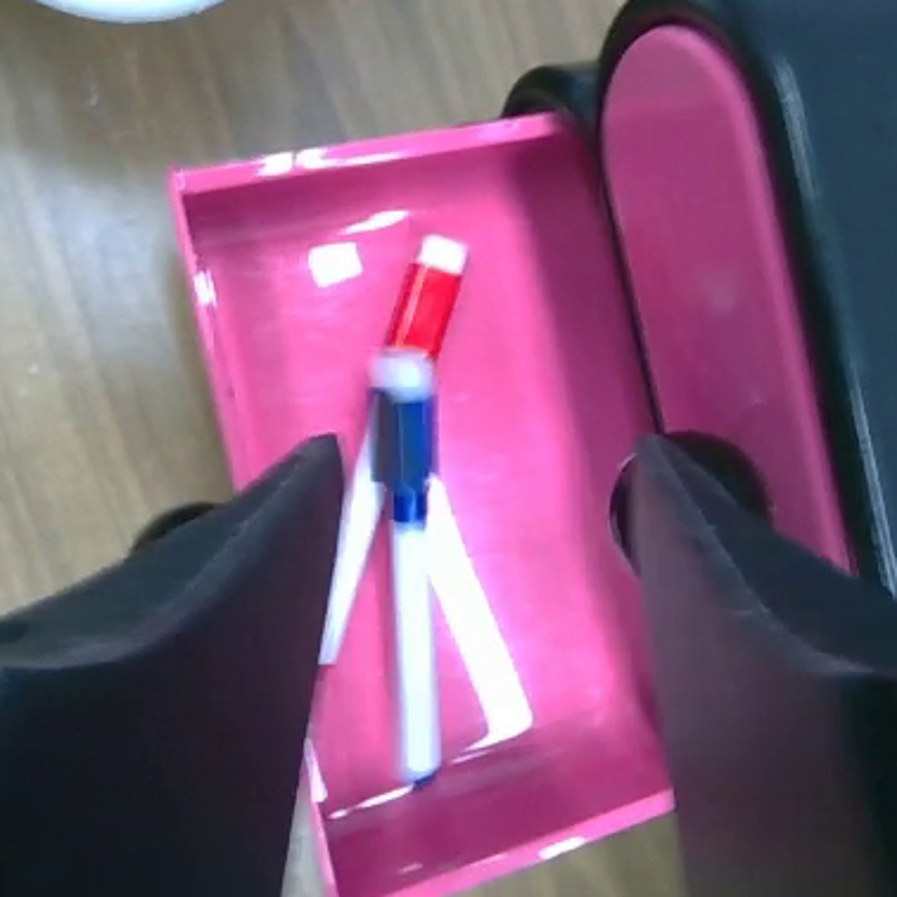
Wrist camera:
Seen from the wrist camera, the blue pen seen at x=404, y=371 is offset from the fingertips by 0.8 inches left.
